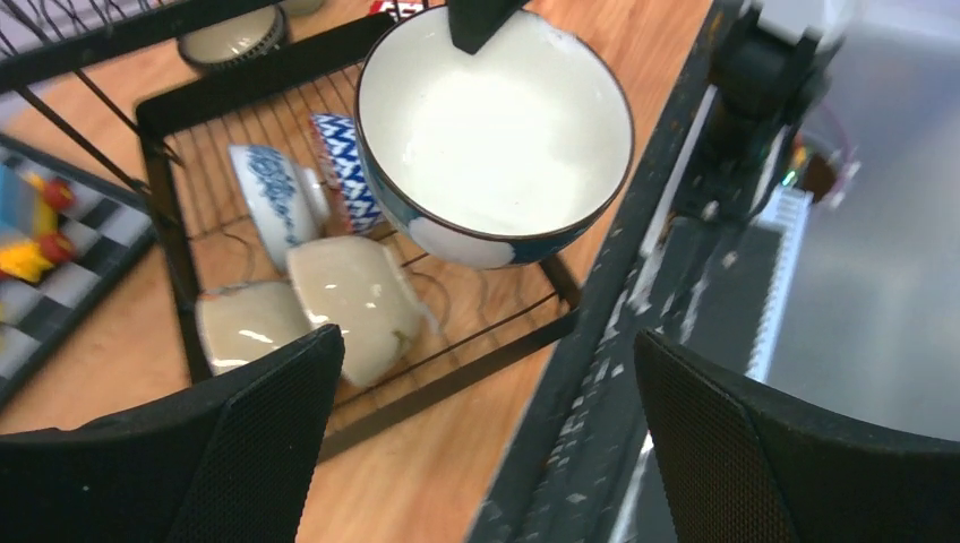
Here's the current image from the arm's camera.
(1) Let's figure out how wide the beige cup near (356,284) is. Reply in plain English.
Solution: To grasp the beige cup near (356,284), the gripper must open about 2.7 in.
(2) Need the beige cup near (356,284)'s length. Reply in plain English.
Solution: Measured along its longest side, the beige cup near (356,284) is about 4.0 in.
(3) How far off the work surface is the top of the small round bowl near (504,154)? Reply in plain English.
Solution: The top of the small round bowl near (504,154) is 10.5 in above the work surface.
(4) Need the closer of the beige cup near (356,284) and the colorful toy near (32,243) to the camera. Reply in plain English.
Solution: When the beige cup near (356,284) and the colorful toy near (32,243) are compared by distance to the camera, the closer is the beige cup.
